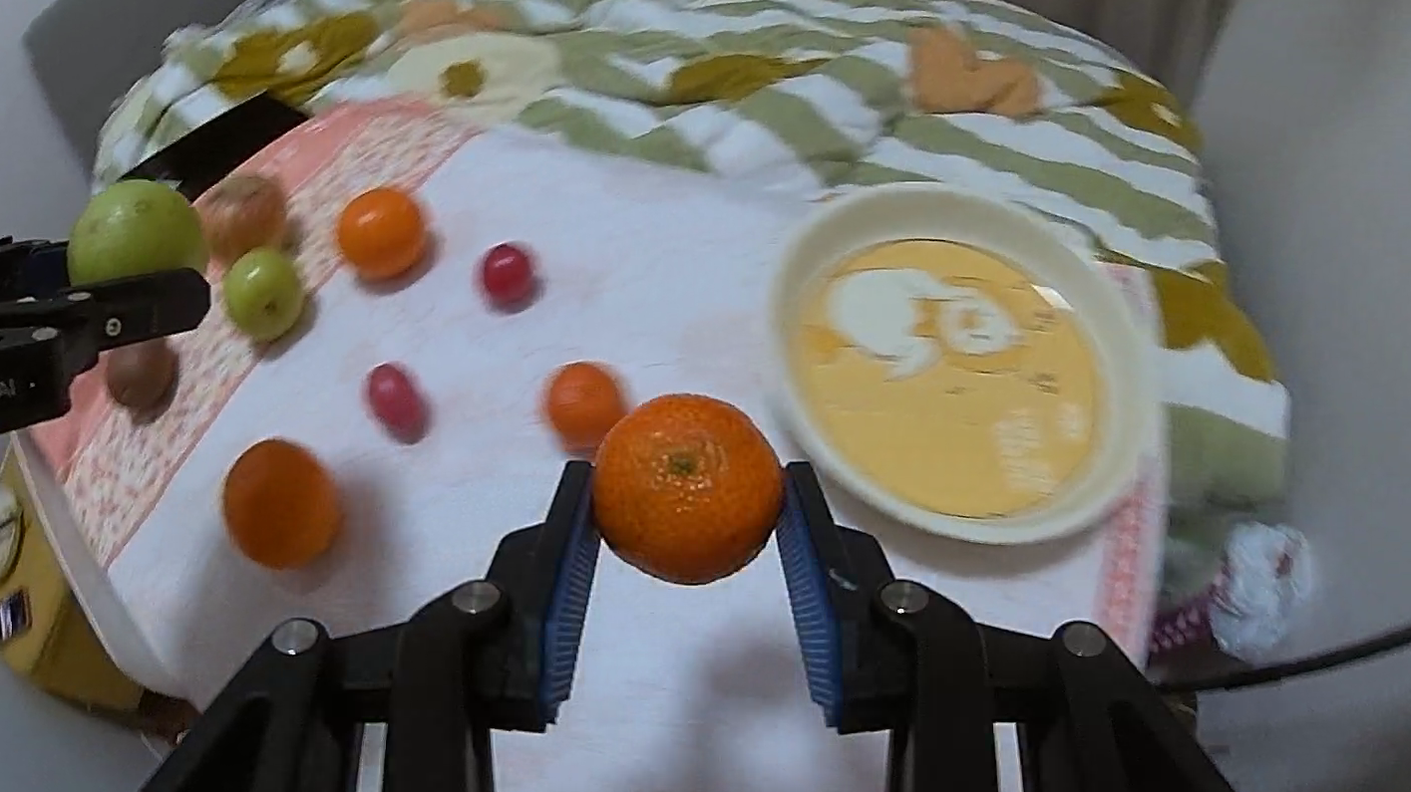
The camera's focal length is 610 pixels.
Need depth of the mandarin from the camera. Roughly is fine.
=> Roughly 0.10 m.
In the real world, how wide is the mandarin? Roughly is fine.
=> Roughly 0.03 m.
